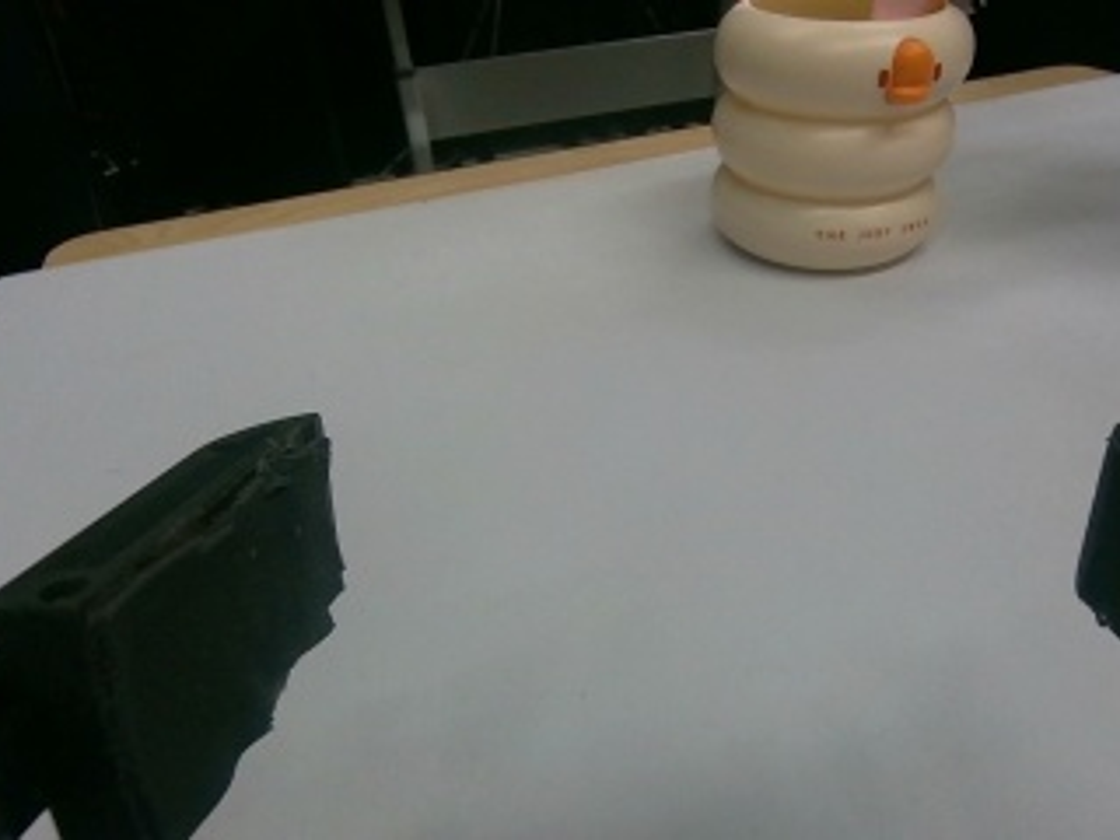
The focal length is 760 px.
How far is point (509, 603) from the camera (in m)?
0.196
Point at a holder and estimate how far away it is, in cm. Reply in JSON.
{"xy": [831, 159], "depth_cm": 29.8}
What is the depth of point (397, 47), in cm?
151.9
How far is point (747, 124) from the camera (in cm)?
31.0
